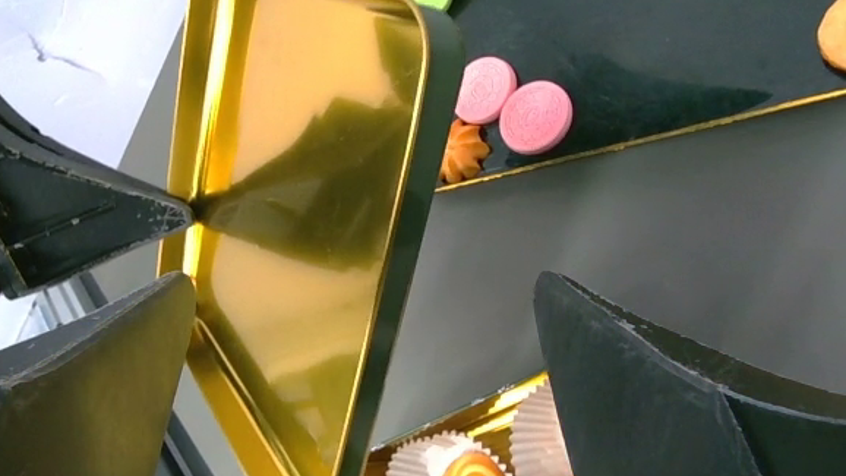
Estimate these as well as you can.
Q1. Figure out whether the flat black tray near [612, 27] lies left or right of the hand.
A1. Right

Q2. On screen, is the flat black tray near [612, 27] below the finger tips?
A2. No

